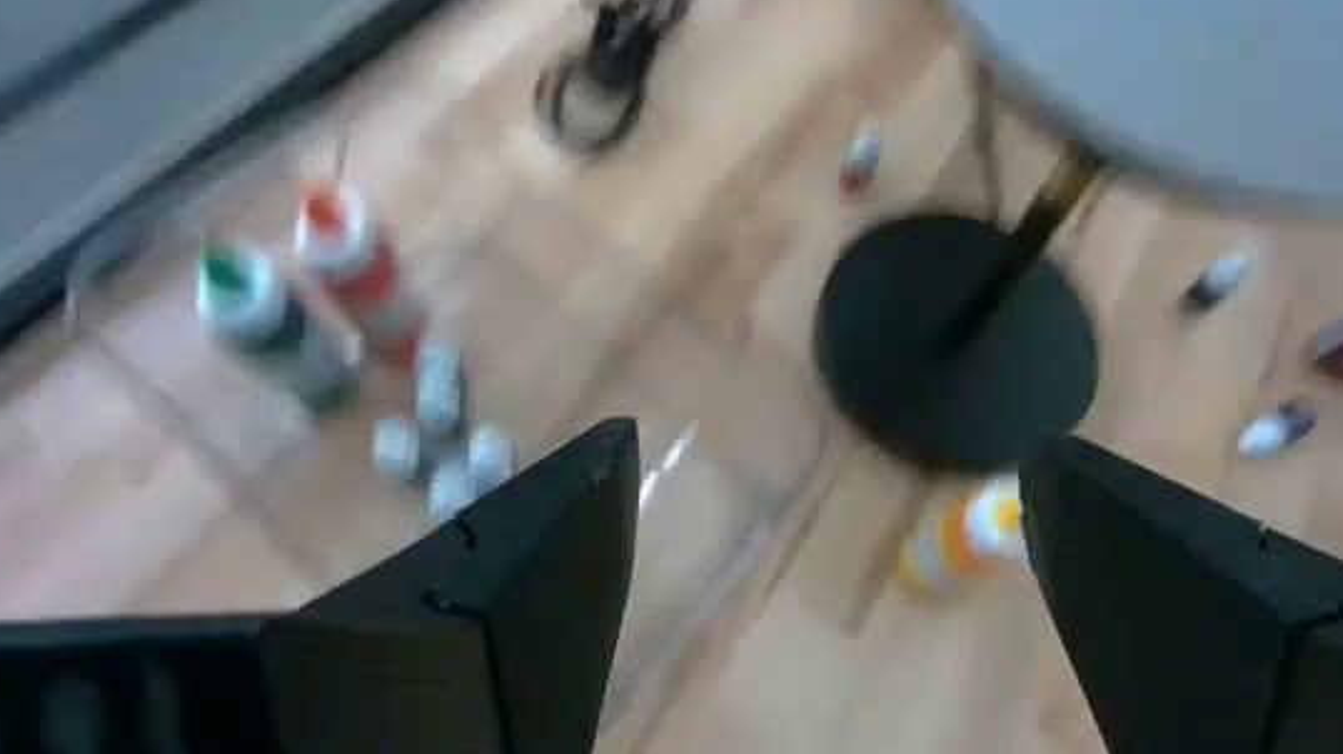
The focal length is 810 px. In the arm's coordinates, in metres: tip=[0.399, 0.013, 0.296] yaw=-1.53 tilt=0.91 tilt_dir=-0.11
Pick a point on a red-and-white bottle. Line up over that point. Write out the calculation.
Red-and-white bottle: at (345, 250)
Going straight down, the gripper lands at: (670, 701)
Gap right in the image ≈ -0.144 m
Gap up in the image ≈ 0.148 m
Image right, in the arm's axes = (cos(yaw), sin(yaw)) = (cos(-1.53), sin(-1.53)) = (0.041, -0.999)
Image up, in the arm's axes = (-sin(yaw), cos(yaw)) = (0.999, 0.041)
Move = gap right × image right + gap up × image up = -0.144 × (0.041, -0.999) + 0.148 × (0.999, 0.041) = (0.142, 0.150) m
Goal = tip + move = (0.399, 0.013) + (0.142, 0.150) = (0.541, 0.163) m
Distance to move = √(0.142² + 0.150²) = 0.207 m
Lined up already (within 0.02 m)? 0.207 ≥ 0.02, so no
